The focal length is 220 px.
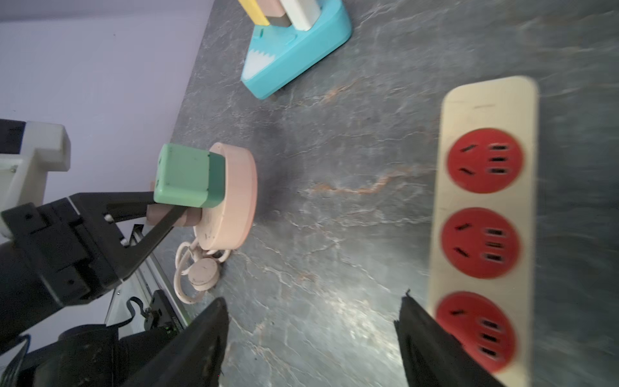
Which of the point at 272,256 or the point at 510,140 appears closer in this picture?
the point at 510,140

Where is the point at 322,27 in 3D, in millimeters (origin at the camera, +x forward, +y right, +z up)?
(219, 12, 152)

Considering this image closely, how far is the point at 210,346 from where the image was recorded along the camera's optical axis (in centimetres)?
8.5

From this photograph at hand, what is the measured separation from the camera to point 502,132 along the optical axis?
125 mm

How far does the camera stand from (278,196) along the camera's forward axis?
25.8cm

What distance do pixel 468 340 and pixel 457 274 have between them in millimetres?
32

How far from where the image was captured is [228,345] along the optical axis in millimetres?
265

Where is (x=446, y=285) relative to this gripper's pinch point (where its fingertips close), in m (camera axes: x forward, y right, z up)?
(0.034, 0.080, -0.002)

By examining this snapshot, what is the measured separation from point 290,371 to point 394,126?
9.34 inches

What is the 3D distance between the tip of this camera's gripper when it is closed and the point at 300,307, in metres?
0.14

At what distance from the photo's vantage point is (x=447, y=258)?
0.13 m

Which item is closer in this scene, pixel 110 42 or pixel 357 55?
pixel 357 55

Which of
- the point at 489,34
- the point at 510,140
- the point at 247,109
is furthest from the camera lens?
the point at 247,109

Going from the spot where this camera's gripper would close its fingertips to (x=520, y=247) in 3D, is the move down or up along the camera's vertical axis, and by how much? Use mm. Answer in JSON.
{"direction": "up", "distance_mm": 22}

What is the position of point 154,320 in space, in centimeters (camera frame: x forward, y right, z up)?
(36.9, -26.5, -20.8)

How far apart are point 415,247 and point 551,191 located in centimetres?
8.5

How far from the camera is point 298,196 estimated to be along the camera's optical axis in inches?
9.47

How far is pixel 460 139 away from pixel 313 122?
147 millimetres

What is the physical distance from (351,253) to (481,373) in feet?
0.47

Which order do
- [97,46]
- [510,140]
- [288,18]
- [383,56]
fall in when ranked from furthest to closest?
[97,46] → [288,18] → [383,56] → [510,140]

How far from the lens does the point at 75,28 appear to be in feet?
1.26

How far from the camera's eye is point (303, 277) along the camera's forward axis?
22.1 centimetres

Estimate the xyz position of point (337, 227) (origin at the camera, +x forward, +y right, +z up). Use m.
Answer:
(0.208, 0.026, -0.034)

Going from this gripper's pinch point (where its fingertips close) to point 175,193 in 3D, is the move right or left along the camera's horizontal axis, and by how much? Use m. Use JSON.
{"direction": "left", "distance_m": 0.105}

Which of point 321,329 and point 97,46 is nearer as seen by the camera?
point 321,329

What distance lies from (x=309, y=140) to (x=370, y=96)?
0.249ft

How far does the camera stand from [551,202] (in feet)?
0.43
